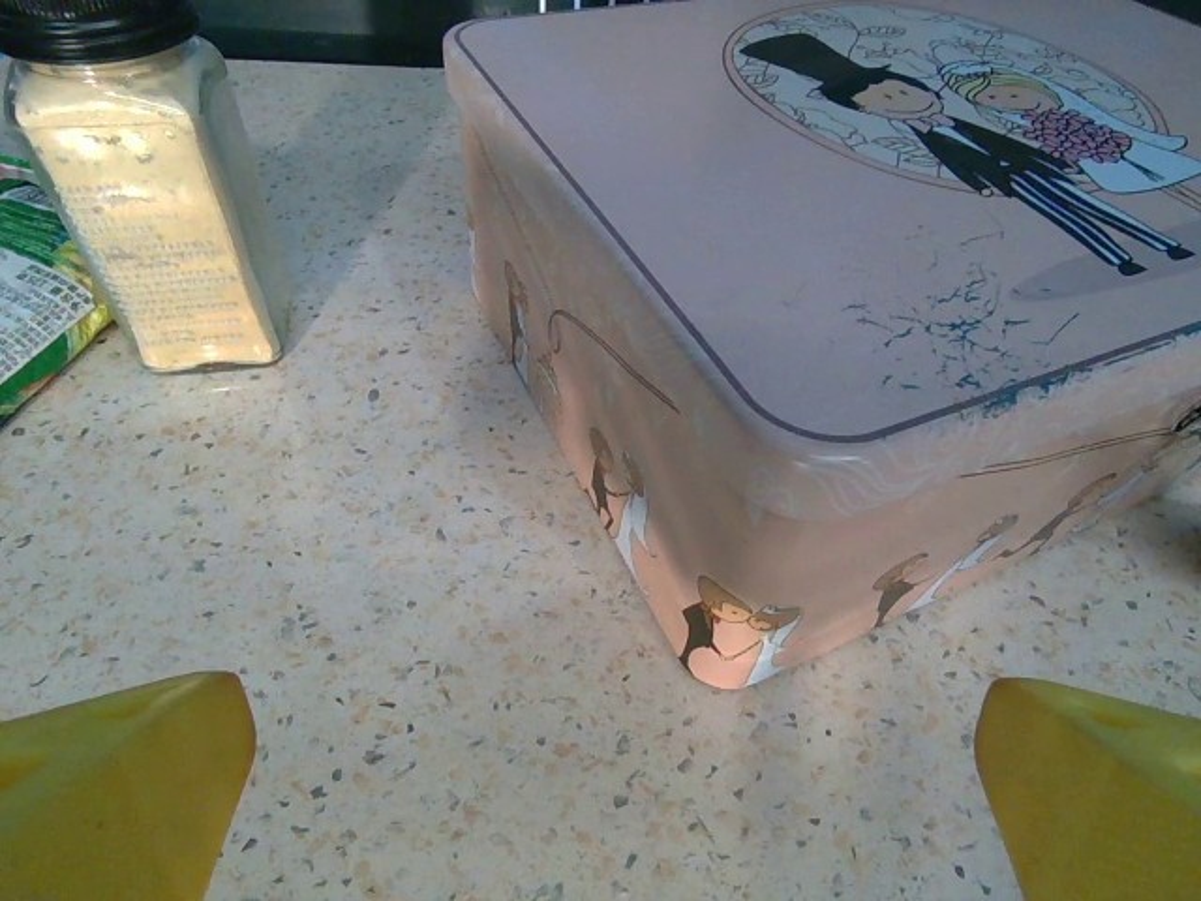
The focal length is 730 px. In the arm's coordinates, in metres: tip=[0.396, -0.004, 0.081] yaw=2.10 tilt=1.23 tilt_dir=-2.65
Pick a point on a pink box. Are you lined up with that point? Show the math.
Pink box: pixel (789, 282)
Going straight down, the gripper lands at: (581, 863)
Offset right in the picture ~ 0.031 m
Offset up in the picture ~ 0.075 m
Picture right, in the arm's axes = (cos(yaw), sin(yaw)) = (cos(2.10), sin(2.10)) = (-0.505, 0.863)
Picture up, in the arm's axes = (-sin(yaw), cos(yaw)) = (-0.863, -0.505)
Move = offset right * picture right + offset up * picture up = 0.031 * (-0.505, 0.863) + 0.075 * (-0.863, -0.505) = (-0.080, -0.011) m
Goal = tip + move = (0.396, -0.004) + (-0.080, -0.011) = (0.316, -0.015) m
Length of the move = sqrt((-0.080)**2 + (-0.011)**2) = 0.081 m
Lined up (within 0.02 m)? 0.081 >= 0.02, so no
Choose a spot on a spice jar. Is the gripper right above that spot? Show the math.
Spice jar: pixel (152, 186)
Going straight down, the gripper lands at: (581, 863)
Offset right in the picture ~ -0.115 m
Offset up in the picture ~ 0.131 m
Picture right, in the arm's axes = (cos(yaw), sin(yaw)) = (cos(2.10), sin(2.10)) = (-0.505, 0.863)
Picture up, in the arm's axes = (-sin(yaw), cos(yaw)) = (-0.863, -0.505)
Move = offset right * picture right + offset up * picture up = -0.115 * (-0.505, 0.863) + 0.131 * (-0.863, -0.505) = (-0.055, -0.165) m
Goal = tip + move = (0.396, -0.004) + (-0.055, -0.165) = (0.341, -0.169) m
Length of the move = sqrt((-0.055)**2 + (-0.165)**2) = 0.174 m
Lined up (within 0.02 m)? 0.174 >= 0.02, so no
